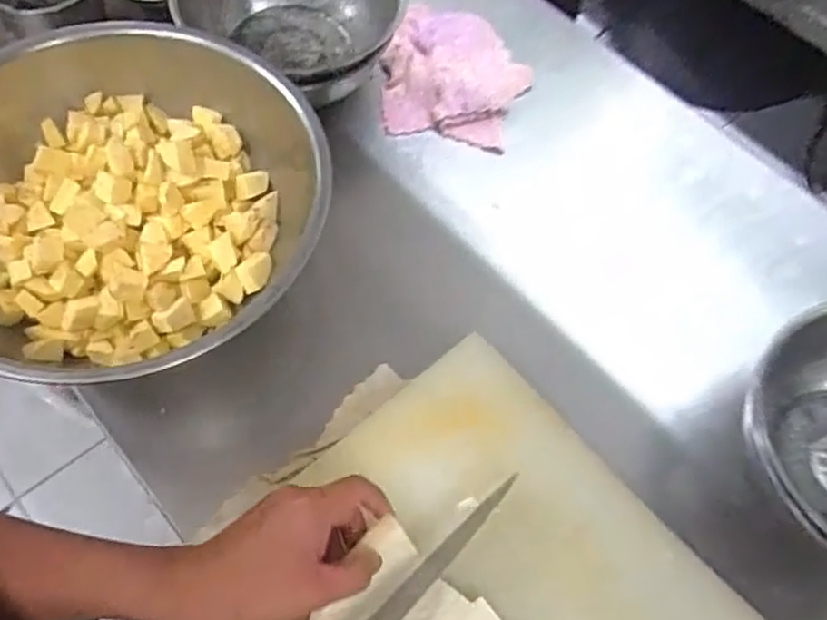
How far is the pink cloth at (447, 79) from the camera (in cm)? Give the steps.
Edge pixels: (383, 82), (533, 81)
True size ≈ 16.5 cm
Size in pixels = sqrt((533 - 383)^2 + (82 - 81)^2) = 150 px
Focal length ≈ 680 px
Depth = focal length * true size / size in pixels = 680 * 16.5 / 150 = 74.8 cm
